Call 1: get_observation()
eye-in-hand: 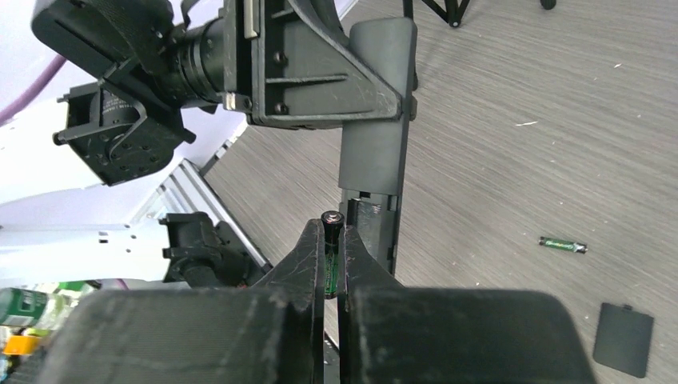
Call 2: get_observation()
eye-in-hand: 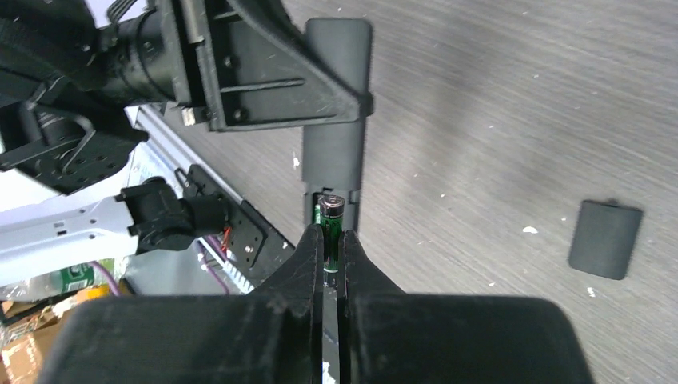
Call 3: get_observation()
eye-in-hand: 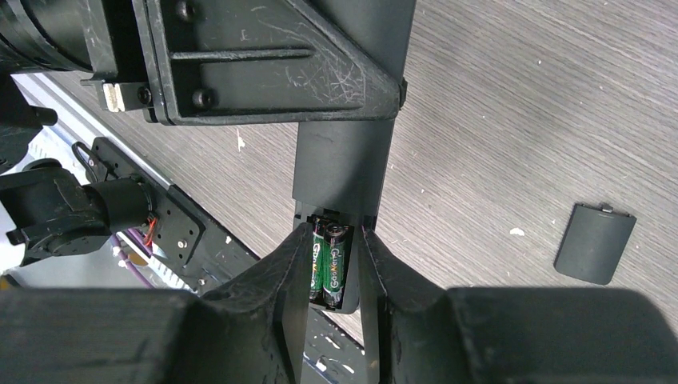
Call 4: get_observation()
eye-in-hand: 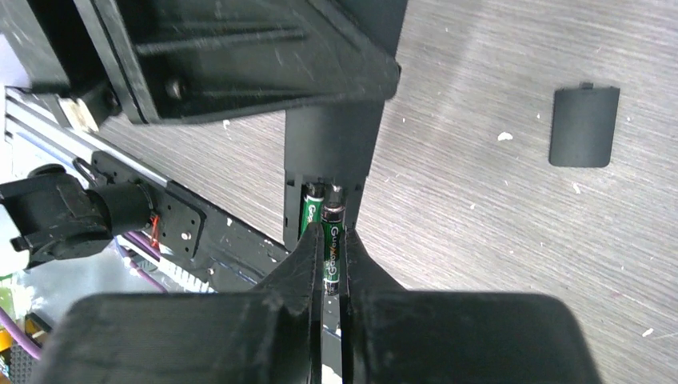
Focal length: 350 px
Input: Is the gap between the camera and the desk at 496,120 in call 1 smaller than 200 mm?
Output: No
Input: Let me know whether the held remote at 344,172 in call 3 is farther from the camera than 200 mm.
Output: No
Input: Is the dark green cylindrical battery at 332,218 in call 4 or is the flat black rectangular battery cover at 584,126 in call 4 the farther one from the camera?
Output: The flat black rectangular battery cover
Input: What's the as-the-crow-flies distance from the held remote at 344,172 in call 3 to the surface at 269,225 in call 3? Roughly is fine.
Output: 254 mm
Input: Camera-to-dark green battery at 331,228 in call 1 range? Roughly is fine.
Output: 136 mm
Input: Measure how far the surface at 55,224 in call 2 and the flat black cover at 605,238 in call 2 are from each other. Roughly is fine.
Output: 527 mm
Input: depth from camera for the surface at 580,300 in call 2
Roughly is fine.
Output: 284 mm
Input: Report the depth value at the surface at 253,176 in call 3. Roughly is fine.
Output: 372 mm
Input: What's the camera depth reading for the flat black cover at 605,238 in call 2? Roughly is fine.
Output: 267 mm
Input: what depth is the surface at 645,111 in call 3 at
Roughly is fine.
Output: 234 mm
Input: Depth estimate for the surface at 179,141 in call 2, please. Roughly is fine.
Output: 603 mm
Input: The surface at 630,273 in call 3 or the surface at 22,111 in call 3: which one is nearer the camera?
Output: The surface at 22,111 in call 3
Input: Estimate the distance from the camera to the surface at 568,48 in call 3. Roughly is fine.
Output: 244 mm
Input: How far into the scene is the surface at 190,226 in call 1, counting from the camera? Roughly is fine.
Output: 446 mm
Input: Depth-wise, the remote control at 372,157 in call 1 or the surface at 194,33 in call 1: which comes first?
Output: The remote control at 372,157 in call 1
